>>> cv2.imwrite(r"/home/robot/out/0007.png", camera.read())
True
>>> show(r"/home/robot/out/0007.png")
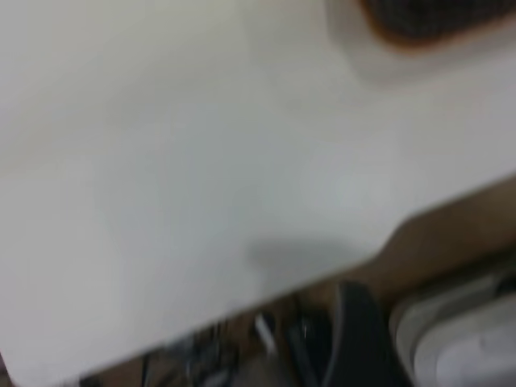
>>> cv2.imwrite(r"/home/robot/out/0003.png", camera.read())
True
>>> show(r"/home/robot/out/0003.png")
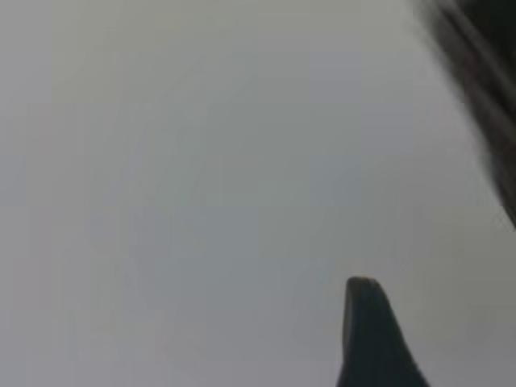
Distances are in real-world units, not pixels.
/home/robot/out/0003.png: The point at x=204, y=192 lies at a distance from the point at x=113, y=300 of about 10 cm.
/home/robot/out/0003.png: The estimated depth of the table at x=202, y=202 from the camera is 36 cm.
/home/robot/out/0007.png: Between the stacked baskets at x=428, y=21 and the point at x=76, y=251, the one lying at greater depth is the point at x=76, y=251.
